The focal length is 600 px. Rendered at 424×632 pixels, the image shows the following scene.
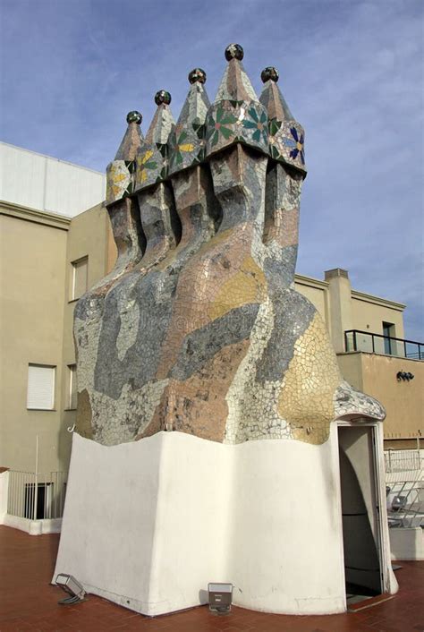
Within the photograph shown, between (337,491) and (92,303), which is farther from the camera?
(92,303)

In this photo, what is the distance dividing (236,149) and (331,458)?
4335 millimetres

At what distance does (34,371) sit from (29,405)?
1.00 metres

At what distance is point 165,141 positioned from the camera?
9.99 meters

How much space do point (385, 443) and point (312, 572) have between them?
42.2 feet

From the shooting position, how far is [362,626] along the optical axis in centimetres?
661

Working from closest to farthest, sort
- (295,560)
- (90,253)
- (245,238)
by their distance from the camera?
(295,560) → (245,238) → (90,253)

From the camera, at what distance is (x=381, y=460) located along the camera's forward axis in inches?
312

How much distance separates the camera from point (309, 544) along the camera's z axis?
7.06 m

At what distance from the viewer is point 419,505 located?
539 inches

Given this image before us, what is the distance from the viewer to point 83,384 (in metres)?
9.38

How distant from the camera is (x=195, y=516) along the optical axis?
7309mm

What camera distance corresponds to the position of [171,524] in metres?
7.11

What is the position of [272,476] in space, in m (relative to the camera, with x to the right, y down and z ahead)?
(0.73, 1.94, 7.30)

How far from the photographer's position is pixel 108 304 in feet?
30.5

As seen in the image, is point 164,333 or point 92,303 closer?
point 164,333

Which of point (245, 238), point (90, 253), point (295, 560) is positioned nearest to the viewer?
point (295, 560)

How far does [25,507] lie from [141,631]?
1130cm

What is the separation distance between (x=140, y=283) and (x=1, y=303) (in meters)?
9.62

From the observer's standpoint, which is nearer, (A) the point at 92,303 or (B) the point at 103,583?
(B) the point at 103,583

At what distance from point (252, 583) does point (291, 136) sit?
6.25 metres

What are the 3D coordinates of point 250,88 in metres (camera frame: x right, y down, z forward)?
(0.59, -3.43, 9.09)

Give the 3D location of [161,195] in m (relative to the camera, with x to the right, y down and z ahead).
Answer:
(-0.81, -1.93, 9.70)
